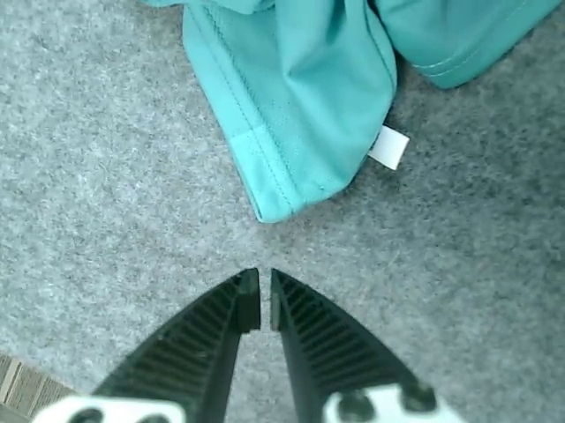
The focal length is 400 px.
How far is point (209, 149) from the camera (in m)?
0.179
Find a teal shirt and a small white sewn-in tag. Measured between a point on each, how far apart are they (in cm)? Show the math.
Teal shirt: at (297, 75), depth ≈ 15.0 cm
Small white sewn-in tag: at (389, 147), depth ≈ 15.5 cm
Difference in the image plane ≈ 4.5 cm
Depth difference = 15.5 - 15.0 = 0.5 cm
Distance = √(difference in the image plane² + depth difference²) = √(4.5² + 0.5²) = 4.5 cm
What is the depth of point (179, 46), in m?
0.170
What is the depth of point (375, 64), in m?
0.142
